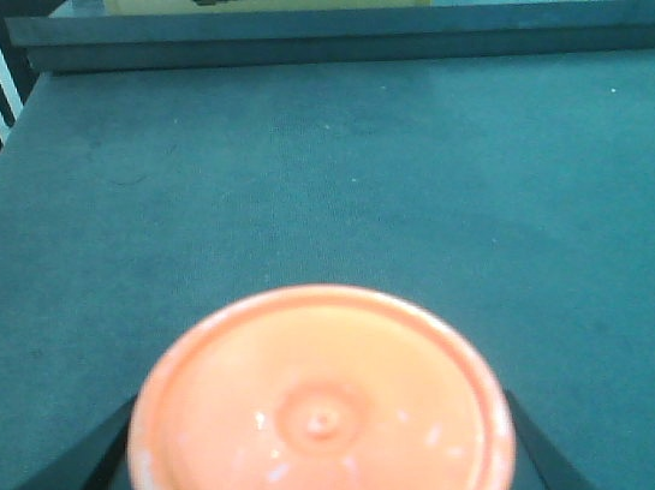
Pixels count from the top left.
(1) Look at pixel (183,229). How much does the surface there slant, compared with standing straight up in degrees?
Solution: about 90°
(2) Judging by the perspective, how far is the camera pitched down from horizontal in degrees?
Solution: about 42°
